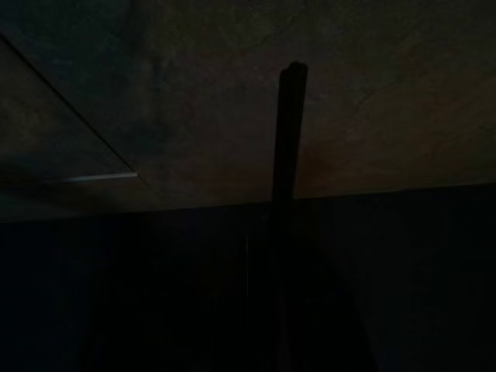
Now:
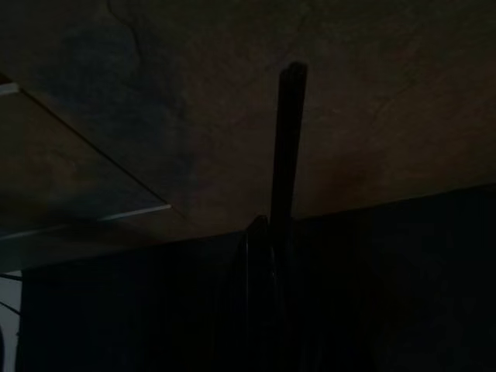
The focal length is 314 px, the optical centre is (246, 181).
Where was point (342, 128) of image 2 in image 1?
[324, 114]
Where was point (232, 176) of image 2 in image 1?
[206, 150]
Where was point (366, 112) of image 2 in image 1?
[351, 102]
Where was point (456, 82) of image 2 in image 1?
[438, 85]
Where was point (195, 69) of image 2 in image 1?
[189, 27]
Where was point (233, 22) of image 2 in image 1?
out of view
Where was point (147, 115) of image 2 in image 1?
[128, 70]
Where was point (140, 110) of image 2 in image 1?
[121, 64]
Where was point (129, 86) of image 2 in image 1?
[113, 34]
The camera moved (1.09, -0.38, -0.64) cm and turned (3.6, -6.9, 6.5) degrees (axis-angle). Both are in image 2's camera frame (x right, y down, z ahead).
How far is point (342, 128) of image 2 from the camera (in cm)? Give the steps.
In image 1: (324, 114)
Lens distortion: small
Corrected for the turn = (324, 114) rotated by (-3.6, 6.9, -6.5) degrees = (357, 122)
Disparity in x = 357 - 342 = 15 px
Pixels from centre = 357 - 246 = 111 px
Depth = (focal length × move right - pixels from centre × move ahead) / disparity = (314 × 1.09 - 111 × (-0.64)) / 15 = (342.26 - (-71.04)) / 15 = 413.3 / 15 = 27.6 cm
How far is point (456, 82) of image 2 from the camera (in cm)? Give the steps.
In image 1: (438, 85)
Lens distortion: small
Corrected for the turn = (438, 85) rotated by (-3.6, 6.9, -6.5) degrees = (477, 75)
Disparity in x = 477 - 456 = 21 px
Pixels from centre = 477 - 246 = 231 px
Depth = (focal length × move right - pixels from centre × move ahead) / disparity = (314 × 1.09 - 231 × (-0.64)) / 21 = (342.26 - (-147.84)) / 21 = 490.1 / 21 = 23.3 cm
